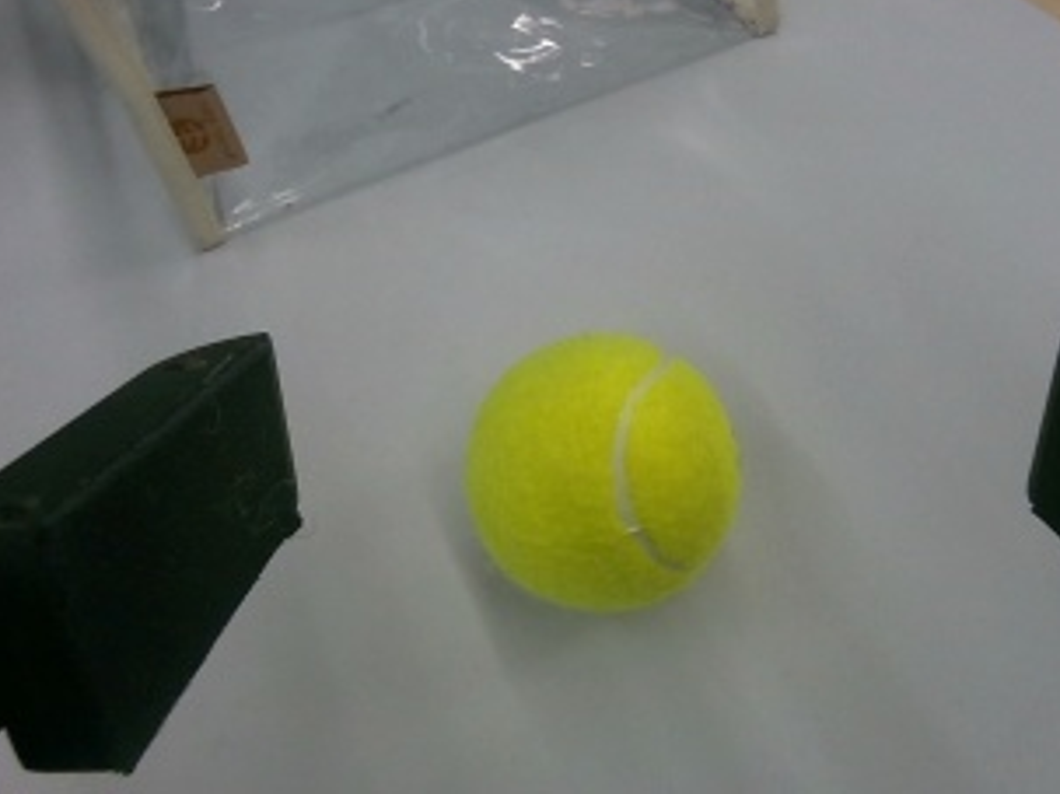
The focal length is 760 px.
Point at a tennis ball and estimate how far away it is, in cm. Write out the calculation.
Pixel: (599, 473)
Opposite edges: (603, 337), (603, 610)
Apparent span = 610 - 337 = 273 px
True span ~ 6.1 cm
Depth = focal length * true span / apparent span = 760 * 6.1 / 273 = 17.0 cm
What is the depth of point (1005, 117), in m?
0.289
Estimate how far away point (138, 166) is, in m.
0.297
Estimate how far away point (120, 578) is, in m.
0.061
